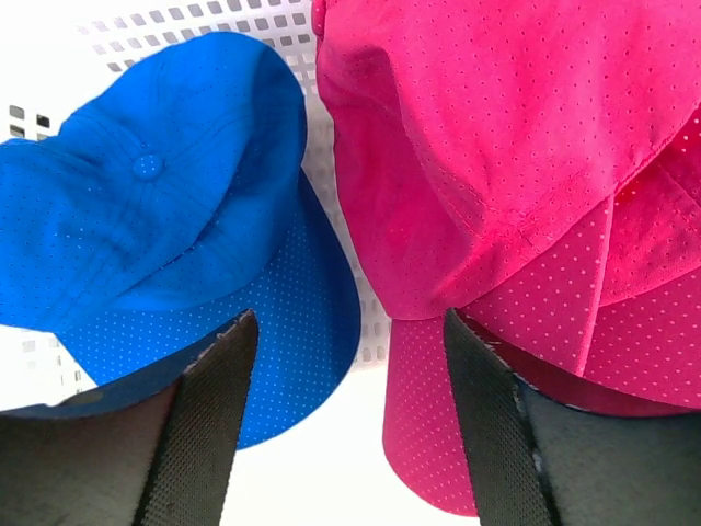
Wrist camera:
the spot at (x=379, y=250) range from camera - 0.169 meters.
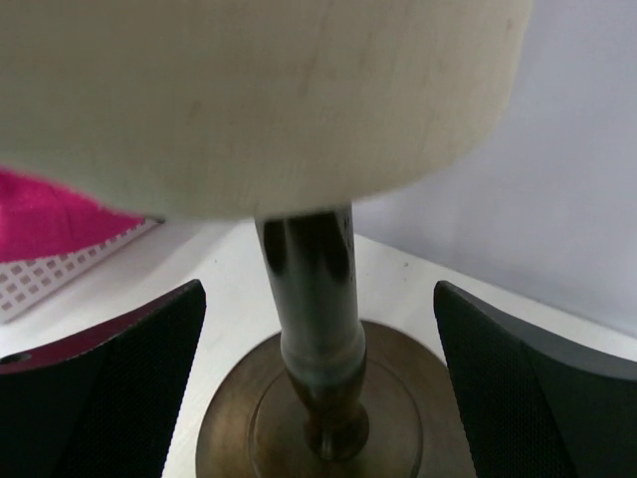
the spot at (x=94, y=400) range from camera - 0.078 meters.
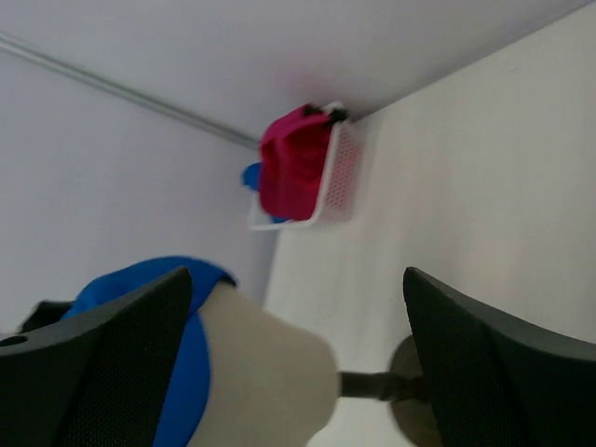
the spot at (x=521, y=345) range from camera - 0.069 meters.
